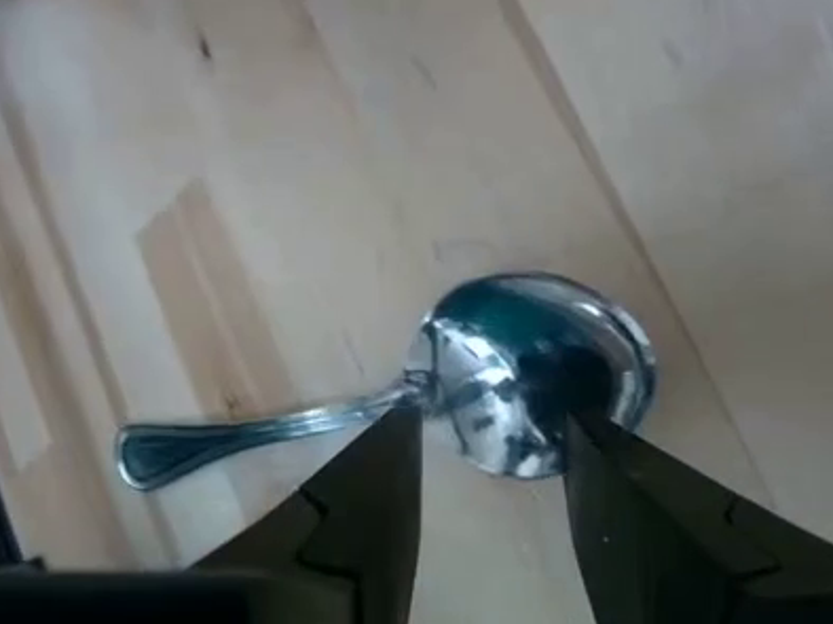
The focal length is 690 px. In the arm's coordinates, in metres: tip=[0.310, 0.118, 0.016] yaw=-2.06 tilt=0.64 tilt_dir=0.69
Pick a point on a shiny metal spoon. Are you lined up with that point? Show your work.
Shiny metal spoon: at (531, 354)
Where the gripper would land, going straight down: (543, 411)
Gap right in the image: about -0.002 m
Gap up in the image: about 0.010 m
Image right, in the arm's axes = (cos(yaw), sin(yaw)) = (cos(-2.06), sin(-2.06)) = (-0.470, -0.883)
Image up, in the arm's axes = (-sin(yaw), cos(yaw)) = (0.883, -0.470)
Move = gap right * image right + gap up * image up = -0.002 * (-0.470, -0.883) + 0.010 * (0.883, -0.470) = (0.010, -0.003) m
Target = tip + move = (0.310, 0.118) + (0.010, -0.003) = (0.320, 0.115) m
Distance to move = sqrt(0.010^2 + (-0.003)^2) = 0.010 m
Lined up (within 0.02 m)? 0.010 < 0.02, so yes
